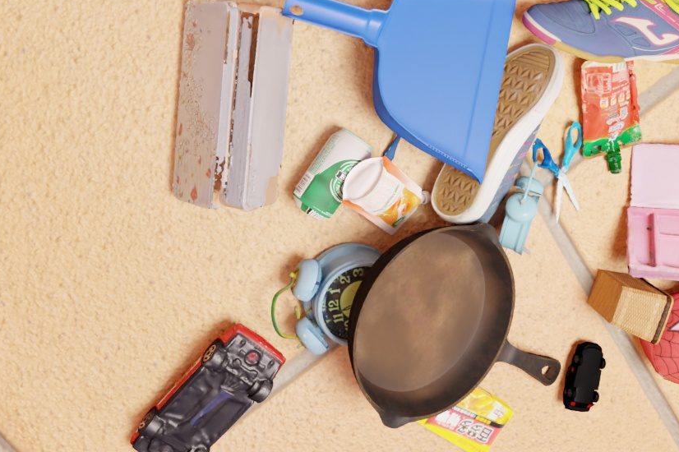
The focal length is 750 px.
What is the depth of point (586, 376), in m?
0.97
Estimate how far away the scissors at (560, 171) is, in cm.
92.7
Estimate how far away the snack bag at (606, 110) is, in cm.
93.3
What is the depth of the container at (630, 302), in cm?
94.7
